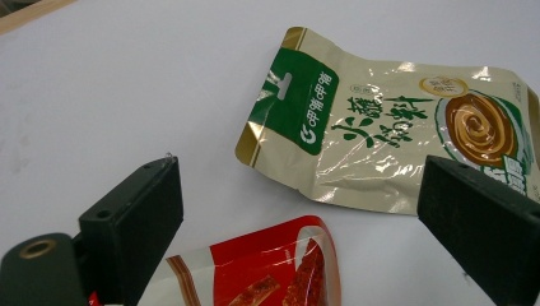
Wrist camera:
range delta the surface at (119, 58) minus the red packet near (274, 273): 4.9 in.
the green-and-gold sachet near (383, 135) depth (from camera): 6.7 in.
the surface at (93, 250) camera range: 2.4 in.
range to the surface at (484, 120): 6.2 in.
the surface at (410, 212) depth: 5.9 in.
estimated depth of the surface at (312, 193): 6.1 in.
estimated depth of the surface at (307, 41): 8.0 in.
